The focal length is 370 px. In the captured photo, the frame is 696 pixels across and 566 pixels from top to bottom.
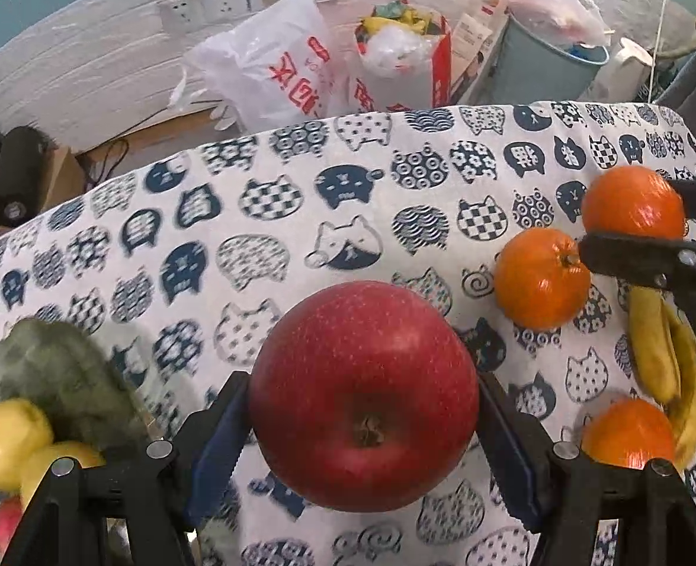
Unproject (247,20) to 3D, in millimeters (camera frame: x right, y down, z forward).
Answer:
(-186, -470, 511)

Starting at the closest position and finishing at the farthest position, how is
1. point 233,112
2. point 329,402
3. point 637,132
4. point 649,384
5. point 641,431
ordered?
point 329,402 < point 641,431 < point 649,384 < point 637,132 < point 233,112

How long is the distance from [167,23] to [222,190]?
578mm

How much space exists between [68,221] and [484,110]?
0.352 metres

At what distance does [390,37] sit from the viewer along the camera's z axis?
0.493 m

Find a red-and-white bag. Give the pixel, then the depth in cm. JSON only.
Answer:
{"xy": [404, 59], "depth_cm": 48.7}

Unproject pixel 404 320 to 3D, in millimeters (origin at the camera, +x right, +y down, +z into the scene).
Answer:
(14, 10, 90)

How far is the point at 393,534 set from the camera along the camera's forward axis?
16.6 cm

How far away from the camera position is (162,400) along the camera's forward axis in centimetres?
18.7

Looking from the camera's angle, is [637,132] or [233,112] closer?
[637,132]

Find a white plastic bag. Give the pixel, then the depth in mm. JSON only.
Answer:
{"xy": [274, 71], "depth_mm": 527}

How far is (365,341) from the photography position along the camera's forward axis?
86mm

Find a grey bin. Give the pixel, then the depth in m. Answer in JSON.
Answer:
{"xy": [547, 65], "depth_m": 0.544}

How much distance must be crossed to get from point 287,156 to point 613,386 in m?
0.292

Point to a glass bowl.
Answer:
(61, 373)

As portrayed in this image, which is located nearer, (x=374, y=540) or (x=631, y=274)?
(x=631, y=274)

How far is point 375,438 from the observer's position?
81 mm

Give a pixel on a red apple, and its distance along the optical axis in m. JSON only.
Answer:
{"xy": [363, 397], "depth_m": 0.082}

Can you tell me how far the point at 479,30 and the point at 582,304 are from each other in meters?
0.677

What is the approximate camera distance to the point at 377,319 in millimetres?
90

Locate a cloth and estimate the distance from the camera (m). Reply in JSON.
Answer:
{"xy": [304, 213], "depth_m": 0.235}

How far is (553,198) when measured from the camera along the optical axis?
10.19 inches

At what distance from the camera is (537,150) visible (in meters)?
0.263
